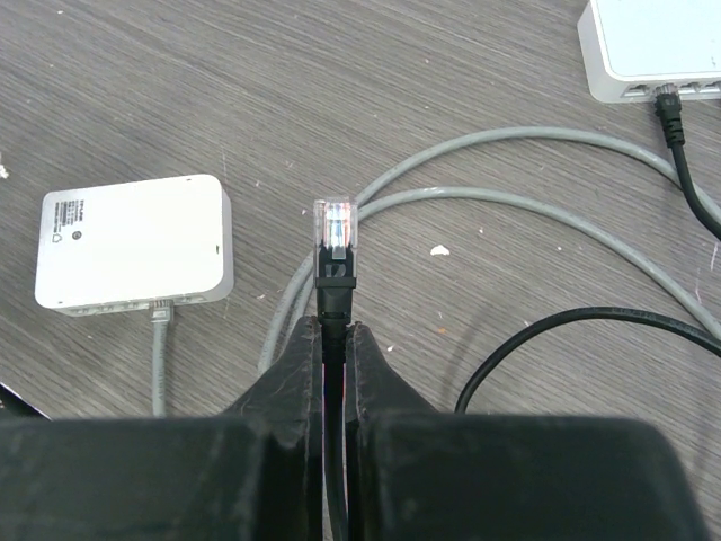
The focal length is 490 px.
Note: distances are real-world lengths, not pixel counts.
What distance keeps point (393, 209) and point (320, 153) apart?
5.8 cm

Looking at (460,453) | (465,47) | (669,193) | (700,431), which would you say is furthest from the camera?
(465,47)

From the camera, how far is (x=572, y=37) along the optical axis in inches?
12.70

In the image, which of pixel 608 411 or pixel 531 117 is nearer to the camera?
pixel 608 411

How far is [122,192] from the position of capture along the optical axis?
0.271 meters

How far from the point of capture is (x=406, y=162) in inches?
11.40

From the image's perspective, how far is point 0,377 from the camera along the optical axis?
0.263 m

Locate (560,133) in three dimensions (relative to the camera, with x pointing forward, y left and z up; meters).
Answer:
(0.296, -0.120, 0.083)

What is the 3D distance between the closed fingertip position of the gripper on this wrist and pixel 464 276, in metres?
0.143

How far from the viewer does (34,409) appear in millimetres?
258

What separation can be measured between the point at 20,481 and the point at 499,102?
12.67 inches

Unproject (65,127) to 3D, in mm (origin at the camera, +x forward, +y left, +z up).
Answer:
(311, 191, 93)

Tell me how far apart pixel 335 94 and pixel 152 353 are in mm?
192

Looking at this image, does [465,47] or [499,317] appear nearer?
[499,317]

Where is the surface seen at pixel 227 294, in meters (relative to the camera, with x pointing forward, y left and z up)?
(0.274, 0.075, -0.014)

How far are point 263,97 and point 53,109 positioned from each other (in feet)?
0.458

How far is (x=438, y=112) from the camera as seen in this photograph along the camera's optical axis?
30.7 cm

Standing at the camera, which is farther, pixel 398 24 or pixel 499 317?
pixel 398 24

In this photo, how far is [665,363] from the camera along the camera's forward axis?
10.20 inches

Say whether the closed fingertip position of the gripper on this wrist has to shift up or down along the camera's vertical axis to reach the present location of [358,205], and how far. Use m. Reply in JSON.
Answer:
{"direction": "up", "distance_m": 0.057}

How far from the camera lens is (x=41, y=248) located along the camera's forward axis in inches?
10.30

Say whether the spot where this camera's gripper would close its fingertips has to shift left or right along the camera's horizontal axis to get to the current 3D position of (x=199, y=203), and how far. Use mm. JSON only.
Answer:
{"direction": "left", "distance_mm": 82}

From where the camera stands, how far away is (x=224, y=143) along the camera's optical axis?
0.304m

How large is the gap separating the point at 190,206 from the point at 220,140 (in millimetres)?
60

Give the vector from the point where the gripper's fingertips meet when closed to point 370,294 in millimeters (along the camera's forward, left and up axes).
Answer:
(124, -12, 6)

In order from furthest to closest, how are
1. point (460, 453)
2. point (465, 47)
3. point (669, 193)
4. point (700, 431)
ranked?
point (465, 47)
point (669, 193)
point (700, 431)
point (460, 453)

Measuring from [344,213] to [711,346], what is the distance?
0.235 m
